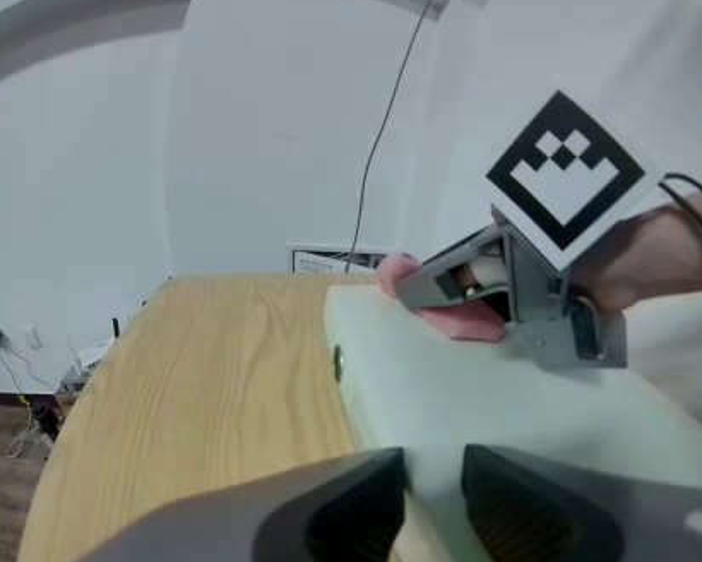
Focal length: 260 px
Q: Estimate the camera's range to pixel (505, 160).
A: Somewhere near 0.096m.
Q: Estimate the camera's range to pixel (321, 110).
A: Somewhere near 0.652m.
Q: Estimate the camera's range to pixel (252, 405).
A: Somewhere near 0.193m.
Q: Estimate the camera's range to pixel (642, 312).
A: Somewhere near 0.194m.
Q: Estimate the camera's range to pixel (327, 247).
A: Somewhere near 0.797m.
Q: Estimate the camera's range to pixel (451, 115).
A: Somewhere near 0.648m.
